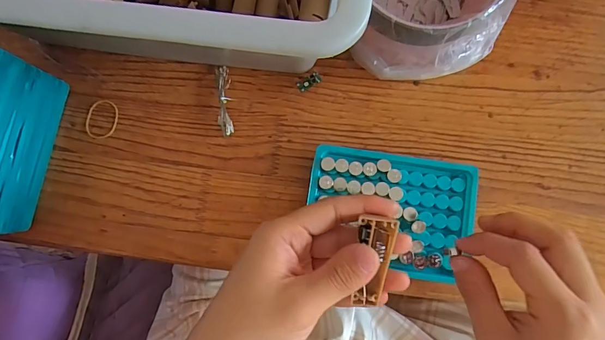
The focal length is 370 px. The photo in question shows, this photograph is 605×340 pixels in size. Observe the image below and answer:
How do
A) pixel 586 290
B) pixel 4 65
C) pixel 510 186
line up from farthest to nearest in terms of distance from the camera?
pixel 510 186 → pixel 4 65 → pixel 586 290

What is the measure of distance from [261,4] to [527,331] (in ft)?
0.893

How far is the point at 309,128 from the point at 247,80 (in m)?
0.069

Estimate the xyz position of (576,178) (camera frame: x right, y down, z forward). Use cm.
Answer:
(23.2, 0.7, 31.6)

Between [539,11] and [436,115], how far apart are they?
0.436ft

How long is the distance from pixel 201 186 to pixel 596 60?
0.361 meters

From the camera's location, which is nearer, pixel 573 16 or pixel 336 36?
pixel 336 36

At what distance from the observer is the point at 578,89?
32.6cm

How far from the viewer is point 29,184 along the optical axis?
0.991 feet

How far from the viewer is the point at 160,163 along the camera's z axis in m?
0.326

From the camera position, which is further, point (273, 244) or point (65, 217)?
point (65, 217)

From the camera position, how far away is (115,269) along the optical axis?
435 mm

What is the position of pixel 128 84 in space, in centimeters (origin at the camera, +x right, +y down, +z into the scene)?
(-15.5, -7.7, 33.3)

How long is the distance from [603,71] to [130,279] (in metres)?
0.515

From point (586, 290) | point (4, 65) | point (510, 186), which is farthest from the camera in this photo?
point (510, 186)

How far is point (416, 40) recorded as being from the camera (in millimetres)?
259

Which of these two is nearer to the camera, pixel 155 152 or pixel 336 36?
pixel 336 36

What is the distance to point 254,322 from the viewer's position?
0.177 m

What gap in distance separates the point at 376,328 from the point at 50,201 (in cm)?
31.3

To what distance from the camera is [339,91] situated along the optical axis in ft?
1.086

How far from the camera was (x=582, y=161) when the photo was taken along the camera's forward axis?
12.53 inches

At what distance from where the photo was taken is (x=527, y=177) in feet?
1.047

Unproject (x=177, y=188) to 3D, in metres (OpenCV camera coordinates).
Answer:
(-0.108, 0.016, 0.323)
